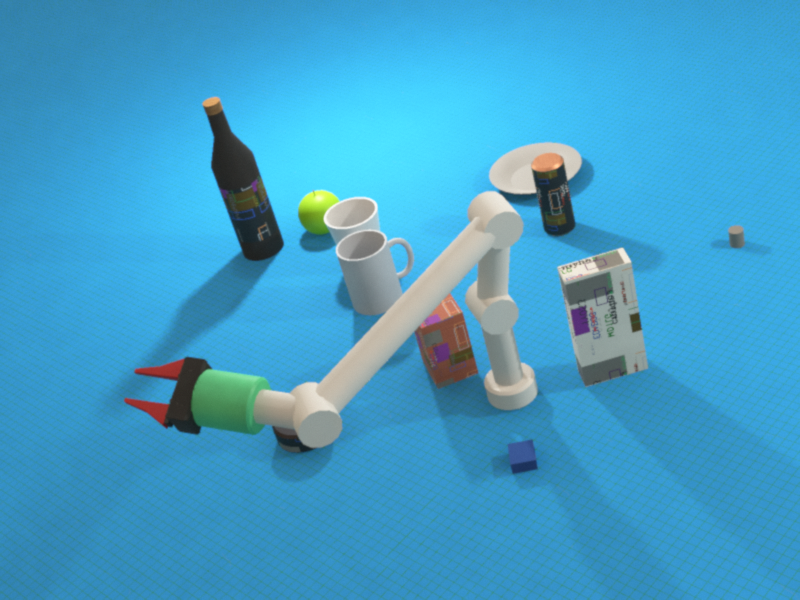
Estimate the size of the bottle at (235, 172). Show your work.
True span ≈ 30.7 cm
Edge pixels: (209, 98), (267, 258)
Apparent span = sqrt((267 - 209)^2 + (258 - 98)^2) = 170 px
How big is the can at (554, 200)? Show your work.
True span ≈ 14.1 cm
Edge pixels: (545, 153), (561, 235)
Apparent span = sqrt((561 - 545)^2 + (235 - 153)^2) = 84 px
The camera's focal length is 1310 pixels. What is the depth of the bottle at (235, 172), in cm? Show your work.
Depth = focal length * true span / apparent span = 1310 * 30.7 / 170 = 236.6 cm
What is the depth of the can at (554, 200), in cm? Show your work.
Depth = focal length * true span / apparent span = 1310 * 14.1 / 84 = 219.9 cm
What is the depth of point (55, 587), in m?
1.778
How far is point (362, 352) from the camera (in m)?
1.598
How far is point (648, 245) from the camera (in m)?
2.083
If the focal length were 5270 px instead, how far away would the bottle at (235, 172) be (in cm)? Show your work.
Depth = focal length * true span / apparent span = 5270 * 30.7 / 170 = 951.7 cm
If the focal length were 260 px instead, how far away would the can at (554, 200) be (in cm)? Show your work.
Depth = focal length * true span / apparent span = 260 * 14.1 / 84 = 43.6 cm
